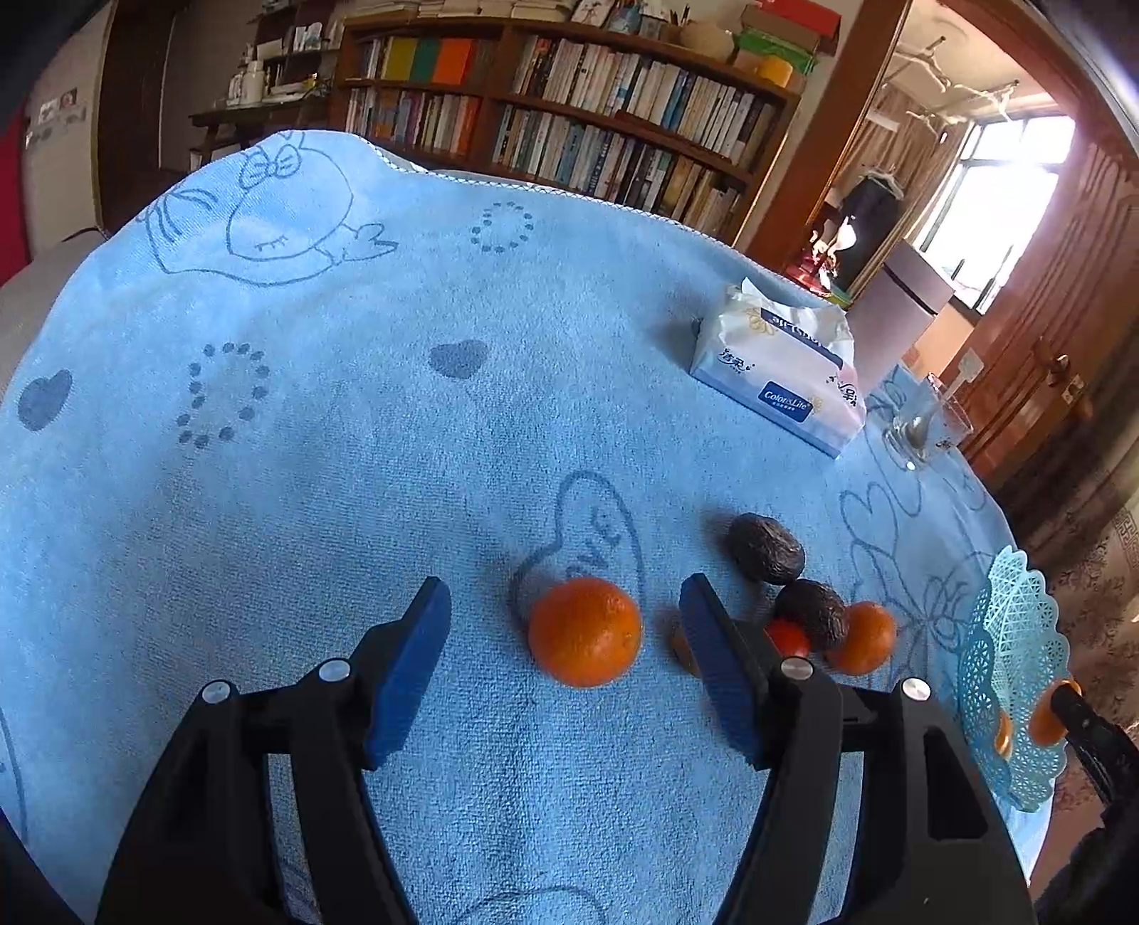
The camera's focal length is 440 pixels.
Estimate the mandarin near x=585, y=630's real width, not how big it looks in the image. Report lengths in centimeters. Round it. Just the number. 4
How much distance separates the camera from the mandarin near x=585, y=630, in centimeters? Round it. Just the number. 13
